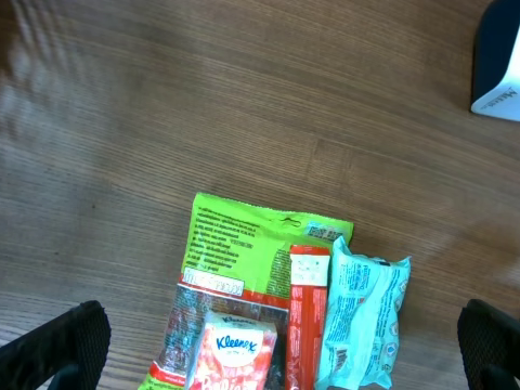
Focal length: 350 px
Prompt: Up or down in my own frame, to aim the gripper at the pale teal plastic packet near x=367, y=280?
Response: Down

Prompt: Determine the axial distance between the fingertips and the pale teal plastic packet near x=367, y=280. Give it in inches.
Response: 6.2 inches

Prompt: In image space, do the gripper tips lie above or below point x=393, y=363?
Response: Above

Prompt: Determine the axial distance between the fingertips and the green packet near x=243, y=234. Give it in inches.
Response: 6.8 inches

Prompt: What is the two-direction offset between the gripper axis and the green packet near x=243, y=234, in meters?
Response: Left by 0.034 meters / down by 0.082 meters

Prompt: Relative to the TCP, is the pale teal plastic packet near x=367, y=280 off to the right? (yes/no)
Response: Yes

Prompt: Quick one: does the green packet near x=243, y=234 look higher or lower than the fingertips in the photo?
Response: Higher

